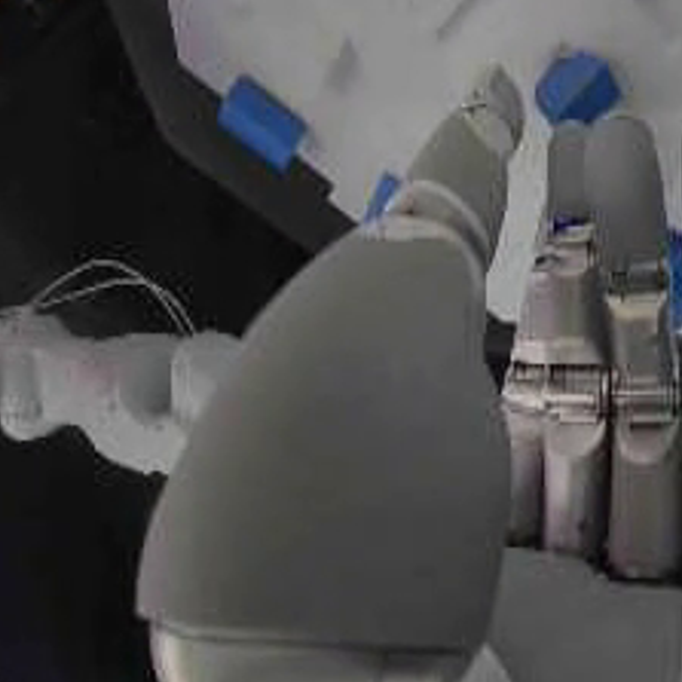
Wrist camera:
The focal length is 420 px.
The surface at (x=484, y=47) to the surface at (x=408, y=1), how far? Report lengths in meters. 0.034 m.
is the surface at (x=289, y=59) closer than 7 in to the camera No.
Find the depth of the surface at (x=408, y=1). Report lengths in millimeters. 146 mm.
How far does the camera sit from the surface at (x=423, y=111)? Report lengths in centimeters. 20.0 cm.
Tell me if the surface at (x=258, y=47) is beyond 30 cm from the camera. No.
